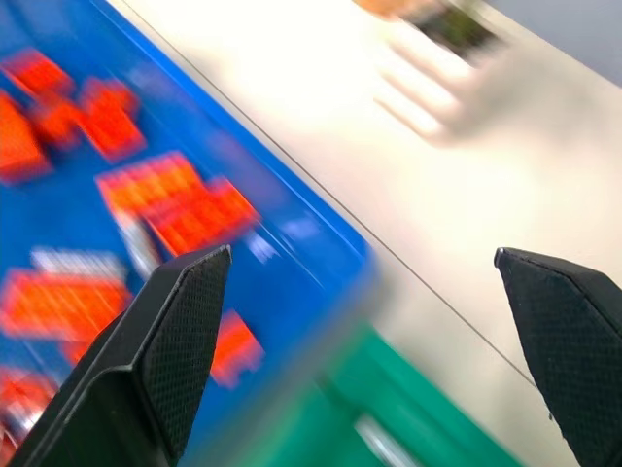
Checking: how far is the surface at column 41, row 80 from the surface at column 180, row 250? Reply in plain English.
Just about 7.7 in.
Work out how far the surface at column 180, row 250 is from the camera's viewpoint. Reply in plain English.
The depth is 9.4 in.
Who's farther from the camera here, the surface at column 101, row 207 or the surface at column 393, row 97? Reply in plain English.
the surface at column 393, row 97
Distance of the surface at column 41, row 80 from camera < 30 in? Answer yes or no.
Yes.
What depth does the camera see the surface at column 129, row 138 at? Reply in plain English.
The camera is 11.2 in from the surface at column 129, row 138.
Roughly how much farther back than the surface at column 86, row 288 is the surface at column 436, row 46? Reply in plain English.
3.2 in more distance.
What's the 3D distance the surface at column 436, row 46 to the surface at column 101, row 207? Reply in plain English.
About 11.0 in.
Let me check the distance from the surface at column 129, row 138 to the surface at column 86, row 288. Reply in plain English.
Looks like 4.8 in.
